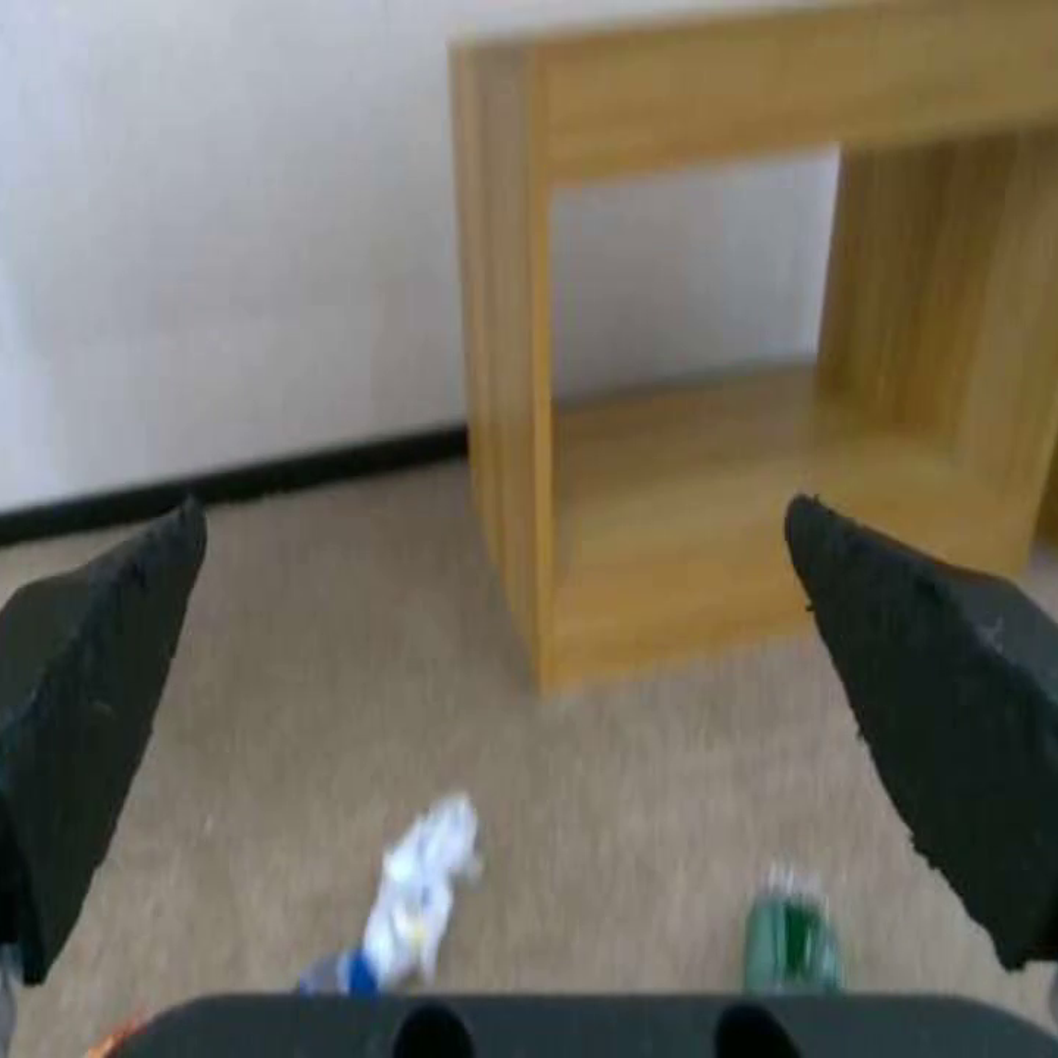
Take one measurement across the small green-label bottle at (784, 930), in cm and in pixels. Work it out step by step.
True span ~ 5.9 cm
Endpoints: (744, 932), (835, 928)
Span in the image = sqrt((835 - 744)**2 + (932 - 928)**2) = 91 px
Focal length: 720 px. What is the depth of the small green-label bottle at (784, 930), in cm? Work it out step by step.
Depth = focal length * true span / span in the image = 720 * 5.9 / 91 = 46.7 cm
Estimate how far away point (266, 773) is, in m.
0.695
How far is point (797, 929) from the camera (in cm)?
47.3
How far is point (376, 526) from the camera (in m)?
1.026
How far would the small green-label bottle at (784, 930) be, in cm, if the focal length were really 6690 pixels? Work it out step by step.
Depth = focal length * true span / span in the image = 6690 * 5.9 / 91 = 433.7 cm
